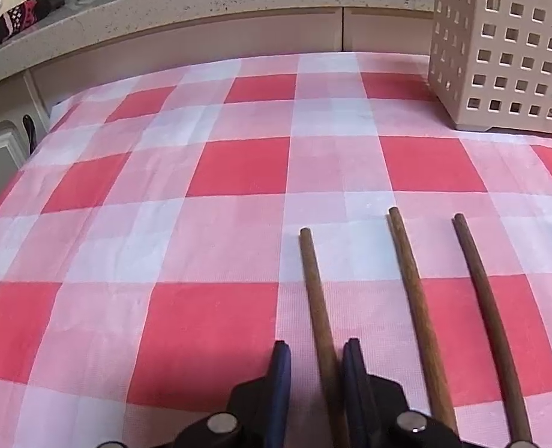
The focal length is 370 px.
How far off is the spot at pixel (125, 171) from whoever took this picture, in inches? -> About 9.2 inches
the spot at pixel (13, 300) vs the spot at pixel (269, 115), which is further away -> The spot at pixel (269, 115)
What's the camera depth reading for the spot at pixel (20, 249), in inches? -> About 7.6 inches
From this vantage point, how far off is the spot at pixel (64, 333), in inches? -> About 5.8 inches
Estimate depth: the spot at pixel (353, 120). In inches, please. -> About 9.7 inches
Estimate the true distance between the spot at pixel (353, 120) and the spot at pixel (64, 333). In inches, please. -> About 8.6 inches
